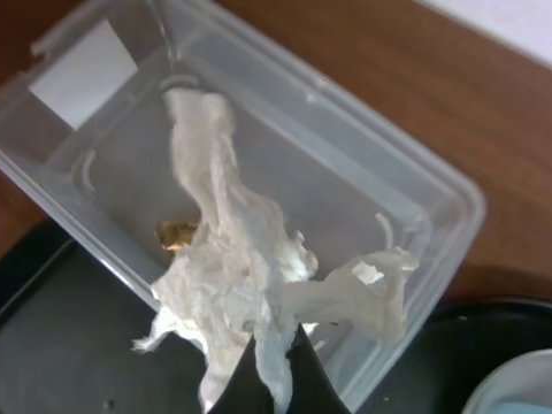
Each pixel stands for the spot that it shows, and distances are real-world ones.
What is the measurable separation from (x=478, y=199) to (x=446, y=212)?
1.32 inches

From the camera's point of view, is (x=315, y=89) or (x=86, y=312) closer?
(x=315, y=89)

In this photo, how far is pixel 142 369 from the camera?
309 millimetres

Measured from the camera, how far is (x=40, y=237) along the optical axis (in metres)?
0.32

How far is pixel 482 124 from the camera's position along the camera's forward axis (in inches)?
14.36

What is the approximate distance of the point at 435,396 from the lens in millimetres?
299

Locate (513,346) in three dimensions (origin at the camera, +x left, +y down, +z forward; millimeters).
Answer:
(-200, 117, 306)

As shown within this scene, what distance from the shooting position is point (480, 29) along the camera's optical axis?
0.39m

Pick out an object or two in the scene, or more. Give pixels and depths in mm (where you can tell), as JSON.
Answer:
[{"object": "white label", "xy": [84, 76], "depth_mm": 316}, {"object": "small gold-brown foil wrapper", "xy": [176, 235], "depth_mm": 315}, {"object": "crumpled white tissue", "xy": [225, 263]}]

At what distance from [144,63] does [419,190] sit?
0.922 feet

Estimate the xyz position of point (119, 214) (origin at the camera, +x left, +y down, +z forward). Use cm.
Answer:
(14.3, 0.7, 34.3)

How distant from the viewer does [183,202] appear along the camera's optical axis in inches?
13.55

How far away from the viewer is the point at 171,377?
307 mm

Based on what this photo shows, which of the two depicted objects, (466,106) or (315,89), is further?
(466,106)

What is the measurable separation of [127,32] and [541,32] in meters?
0.39

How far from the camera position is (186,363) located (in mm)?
309

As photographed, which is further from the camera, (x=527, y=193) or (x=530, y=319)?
(x=527, y=193)
